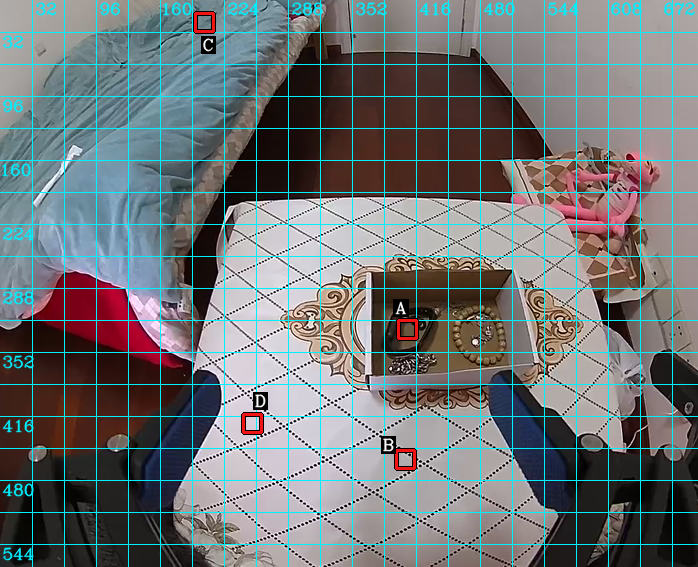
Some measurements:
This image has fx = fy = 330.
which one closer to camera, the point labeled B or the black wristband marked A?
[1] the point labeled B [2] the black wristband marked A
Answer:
[1]
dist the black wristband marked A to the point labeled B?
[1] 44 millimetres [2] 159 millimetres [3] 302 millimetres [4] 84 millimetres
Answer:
[2]
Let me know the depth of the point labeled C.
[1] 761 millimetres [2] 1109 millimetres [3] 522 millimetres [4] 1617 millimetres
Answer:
[2]
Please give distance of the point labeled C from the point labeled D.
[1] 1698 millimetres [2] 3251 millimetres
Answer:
[1]
